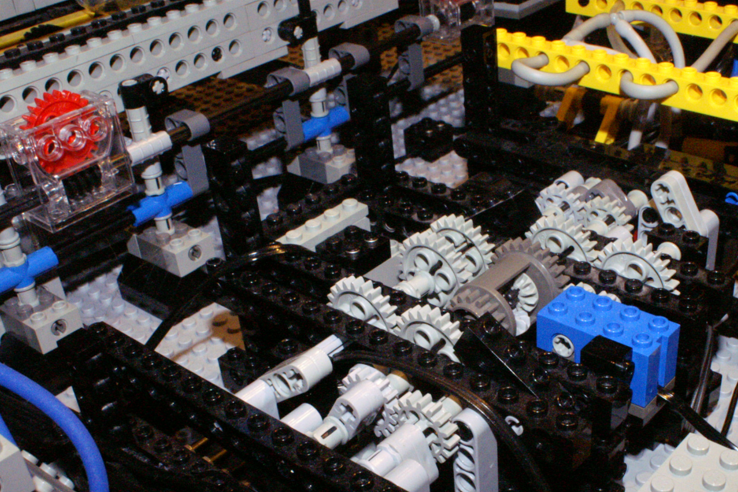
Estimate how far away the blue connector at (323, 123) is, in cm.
37.1
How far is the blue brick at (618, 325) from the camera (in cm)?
23.7
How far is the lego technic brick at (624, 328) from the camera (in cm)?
23.7
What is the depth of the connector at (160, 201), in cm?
33.6
